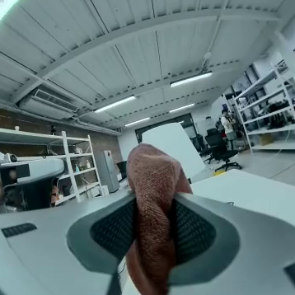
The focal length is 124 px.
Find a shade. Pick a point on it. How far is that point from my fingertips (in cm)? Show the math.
Where the fingertips would meet: at (147, 190), depth: about 10.7 cm
Shade: at (173, 143), depth: about 38.3 cm
Ahead = object depth - fingertip depth = 38.3 - 10.7 = 27.6 cm
Right of the fingertips: about 6.5 cm
Down from the fingertips: about -1.6 cm
Total distance = sqrt(ahead^2 + right^2 + down^2) = sqrt(27.6^2 + 6.5^2 + (-1.6)^2) = 28.4 cm
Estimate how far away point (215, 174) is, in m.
2.205
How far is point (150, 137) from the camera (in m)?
0.396
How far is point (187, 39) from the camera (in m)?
2.086
